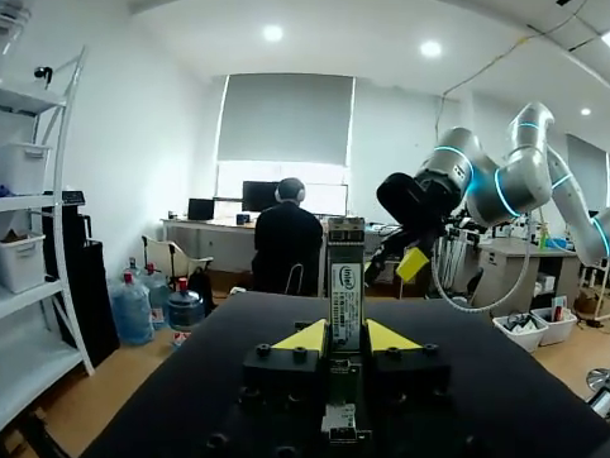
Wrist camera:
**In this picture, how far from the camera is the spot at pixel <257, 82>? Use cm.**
302.2

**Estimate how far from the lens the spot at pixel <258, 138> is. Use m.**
3.102

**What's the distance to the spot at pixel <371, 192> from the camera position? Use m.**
3.019

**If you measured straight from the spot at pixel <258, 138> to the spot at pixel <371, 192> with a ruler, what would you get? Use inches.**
59.7

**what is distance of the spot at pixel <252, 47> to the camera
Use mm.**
2318

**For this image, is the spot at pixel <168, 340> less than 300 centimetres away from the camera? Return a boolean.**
true

